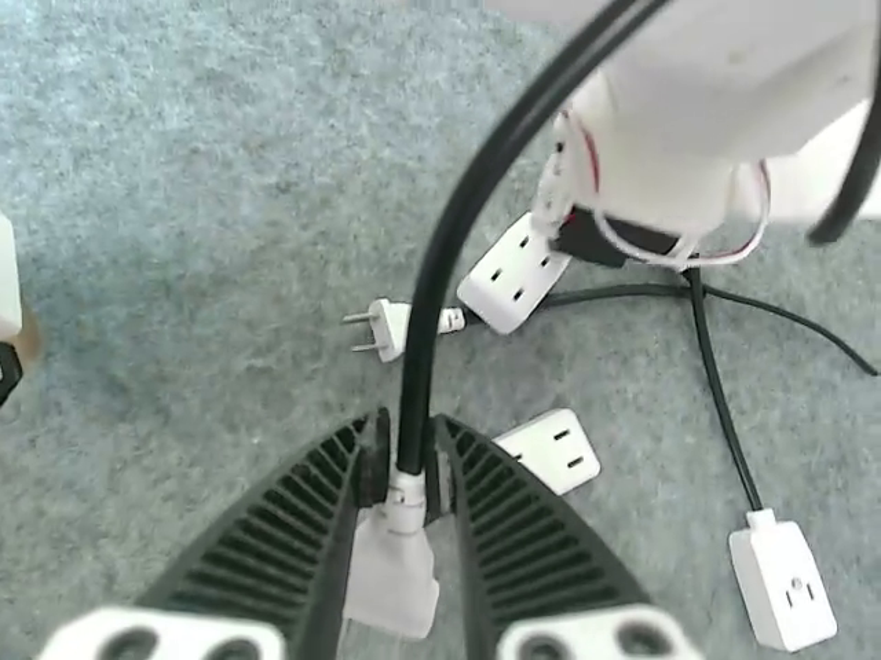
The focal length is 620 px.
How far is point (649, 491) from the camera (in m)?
0.27
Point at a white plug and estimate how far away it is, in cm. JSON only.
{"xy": [391, 572], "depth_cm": 12.7}
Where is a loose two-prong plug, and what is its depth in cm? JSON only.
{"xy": [388, 330], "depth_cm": 23.9}
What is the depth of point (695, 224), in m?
0.17
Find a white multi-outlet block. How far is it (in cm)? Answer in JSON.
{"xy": [511, 279], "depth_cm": 24.8}
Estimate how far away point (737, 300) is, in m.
0.30
